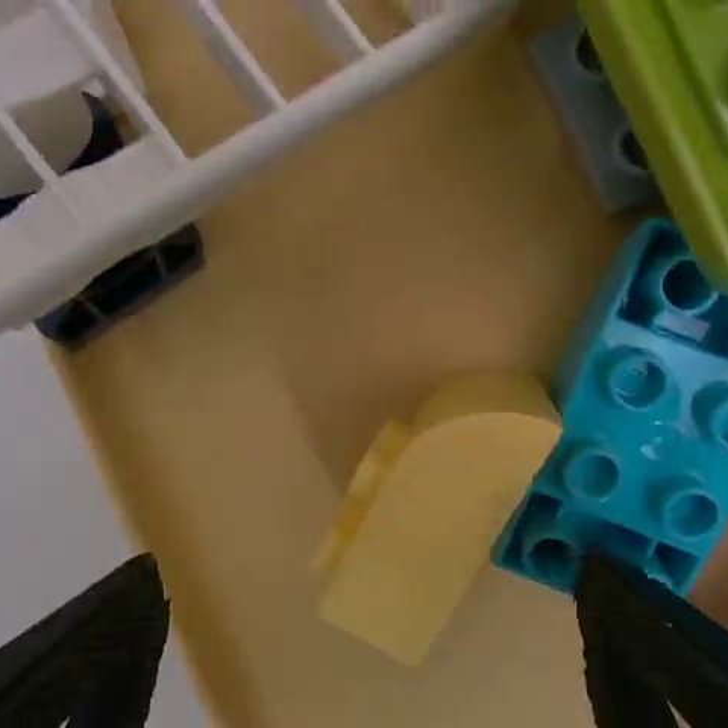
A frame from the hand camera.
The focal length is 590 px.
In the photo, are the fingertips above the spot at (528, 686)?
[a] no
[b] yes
[b] yes
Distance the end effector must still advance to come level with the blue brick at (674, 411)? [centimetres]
1.4 cm.
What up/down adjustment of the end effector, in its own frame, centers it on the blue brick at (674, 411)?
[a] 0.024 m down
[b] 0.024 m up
[b] 0.024 m up
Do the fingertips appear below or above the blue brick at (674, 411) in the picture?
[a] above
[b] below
[b] below
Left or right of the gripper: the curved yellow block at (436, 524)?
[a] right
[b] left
[a] right
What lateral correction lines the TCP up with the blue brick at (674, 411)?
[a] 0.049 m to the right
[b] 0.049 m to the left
[a] 0.049 m to the right
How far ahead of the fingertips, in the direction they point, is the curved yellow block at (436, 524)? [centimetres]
0.6 cm.
